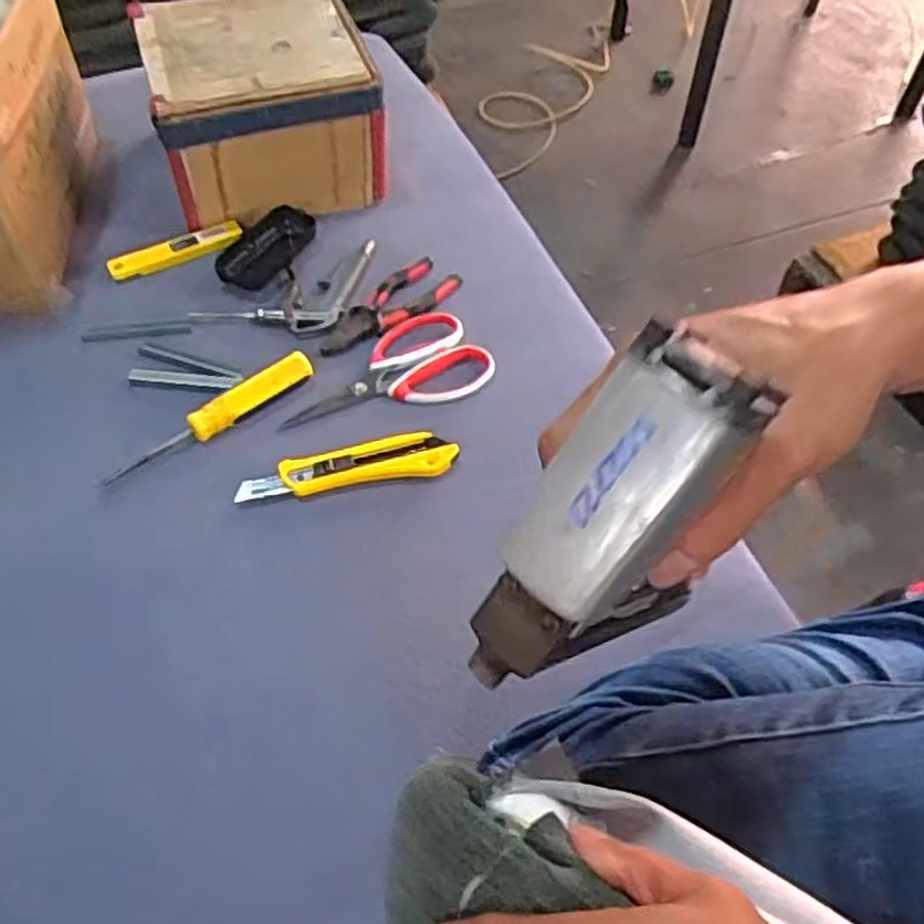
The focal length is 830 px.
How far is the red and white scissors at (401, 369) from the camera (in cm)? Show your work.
Edges: (289, 418), (486, 384)
Physical span parallel to the image plane ≈ 17.1 cm
Span in pixels = √((486 - 289)² + (418 - 384)²) = 200 px
Distance from the camera = focal length × physical span / span in pixels = 830 × 17.1 / 200 = 71.0 cm
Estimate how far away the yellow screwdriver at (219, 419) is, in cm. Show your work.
Edges: (101, 487), (309, 358)
Physical span parallel to the image plane ≈ 19.8 cm
Span in pixels = √((309 - 101)² + (487 - 358)²) = 245 px
Distance from the camera = focal length × physical span / span in pixels = 830 × 19.8 / 245 = 67.1 cm
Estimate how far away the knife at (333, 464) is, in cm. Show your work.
Edges: (241, 482), (459, 449)
Physical span parallel to the image plane ≈ 17.2 cm
Span in pixels = √((459 - 241)² + (482 - 449)²) = 220 px
Distance from the camera = focal length × physical span / span in pixels = 830 × 17.2 / 220 = 64.9 cm
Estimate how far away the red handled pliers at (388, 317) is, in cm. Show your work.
Edges: (319, 347), (460, 276)
Physical span parallel to the image plane ≈ 14.2 cm
Span in pixels = √((460 - 319)² + (347 - 276)²) = 158 px
Distance from the camera = focal length × physical span / span in pixels = 830 × 14.2 / 158 = 74.6 cm
